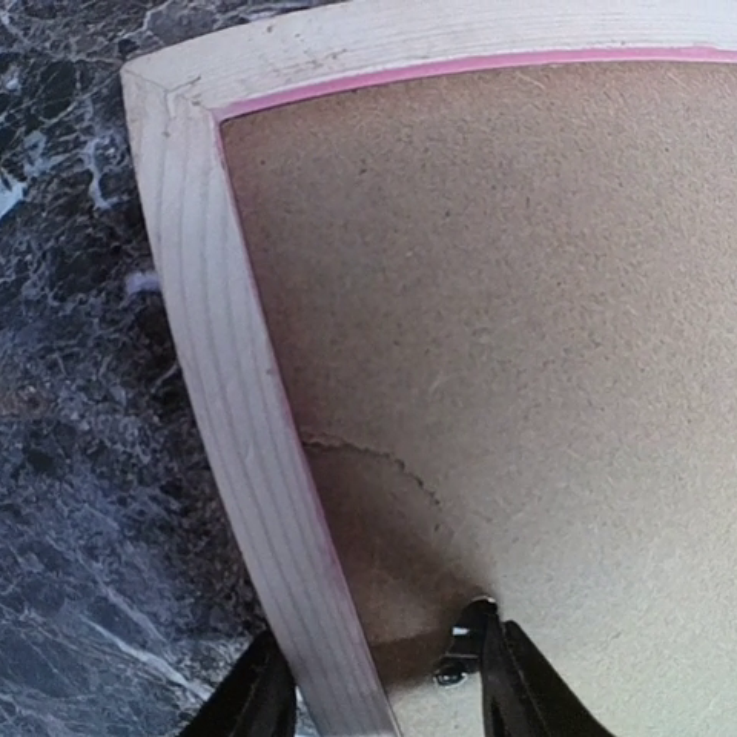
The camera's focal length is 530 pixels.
lateral and vertical gripper move to the backing board @ (590, 338) (cm; count left and up as positive): (-3.9, 5.3)
fingertip approach offset of the backing board @ (590, 338) (cm): 2.8
